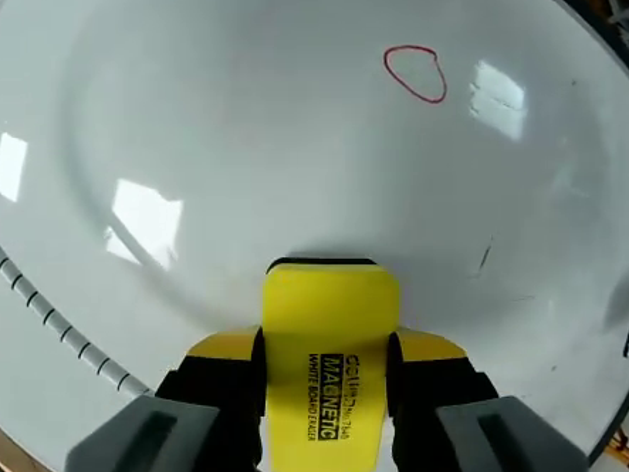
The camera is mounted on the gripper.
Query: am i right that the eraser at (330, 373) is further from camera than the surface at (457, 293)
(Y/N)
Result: N
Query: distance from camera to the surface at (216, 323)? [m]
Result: 0.135 meters
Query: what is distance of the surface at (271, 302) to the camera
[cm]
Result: 9.9 centimeters
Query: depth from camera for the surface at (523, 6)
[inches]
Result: 5.1 inches
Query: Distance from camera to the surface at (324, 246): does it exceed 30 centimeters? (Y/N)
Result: N
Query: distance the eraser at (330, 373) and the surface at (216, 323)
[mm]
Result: 64 millimeters
